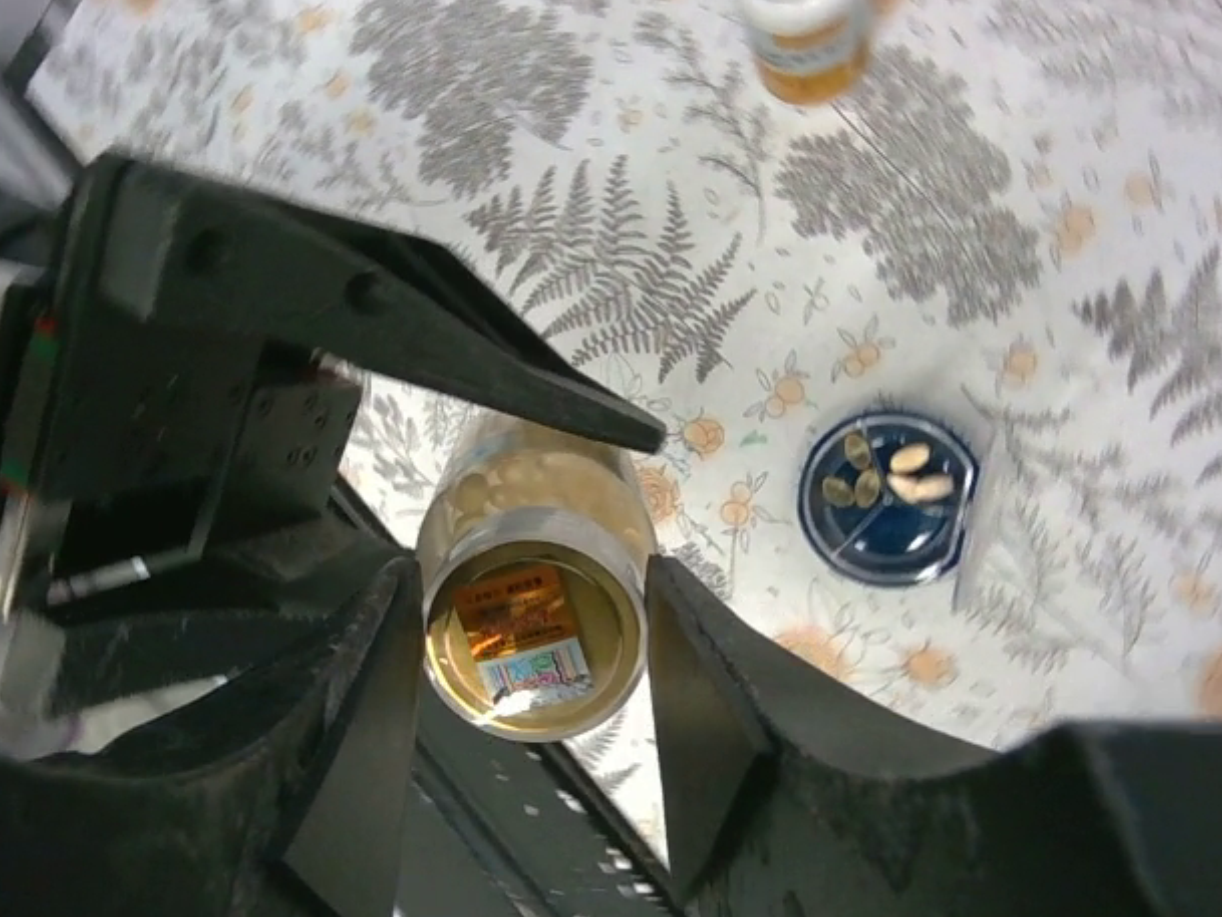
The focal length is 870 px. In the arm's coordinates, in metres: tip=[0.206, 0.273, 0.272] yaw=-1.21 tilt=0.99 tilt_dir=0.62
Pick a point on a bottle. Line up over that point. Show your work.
Bottle: at (534, 548)
Going straight down, the gripper lands at: (535, 573)
Error right in the image ≈ 0.002 m
Error up in the image ≈ 0.005 m
Image right, in the arm's axes = (cos(yaw), sin(yaw)) = (cos(-1.21), sin(-1.21)) = (0.353, -0.936)
Image up, in the arm's axes = (-sin(yaw), cos(yaw)) = (0.936, 0.353)
Move = error right × image right + error up × image up = 0.002 × (0.353, -0.936) + 0.005 × (0.936, 0.353) = (0.005, 0.000) m
Goal = tip + move = (0.206, 0.273) + (0.005, 0.000) = (0.211, 0.273) m
Distance to move = √(0.005² + 0.000²) = 0.005 m
Lined up to begin with (within 0.02 m)? 0.005 < 0.02, so yes
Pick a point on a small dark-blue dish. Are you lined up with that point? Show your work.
Small dark-blue dish: at (883, 518)
Going straight down, the gripper lands at: (535, 573)
Error right in the image ≈ 0.054 m
Error up in the image ≈ 0.011 m
Image right, in the arm's axes = (cos(yaw), sin(yaw)) = (cos(-1.21), sin(-1.21)) = (0.353, -0.936)
Image up, in the arm's axes = (-sin(yaw), cos(yaw)) = (0.936, 0.353)
Move = error right × image right + error up × image up = 0.054 × (0.353, -0.936) + 0.011 × (0.936, 0.353) = (0.029, -0.047) m
Goal = tip + move = (0.206, 0.273) + (0.029, -0.047) = (0.235, 0.226) m
Distance to move = √(0.029² + (-0.047)²) = 0.055 m
Lined up (within 0.02 m)? 0.055 ≥ 0.02, so no
